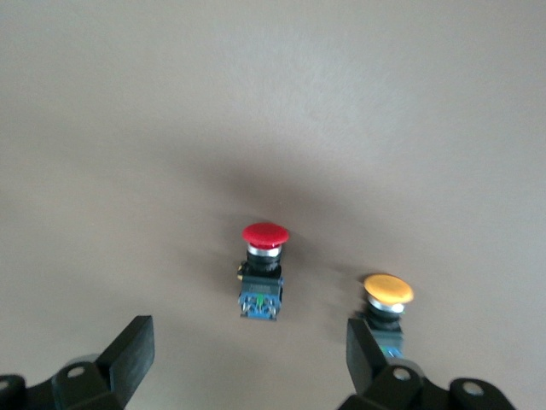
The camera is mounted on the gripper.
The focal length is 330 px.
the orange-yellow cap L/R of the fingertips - Right
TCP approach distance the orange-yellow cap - 10.5 centimetres
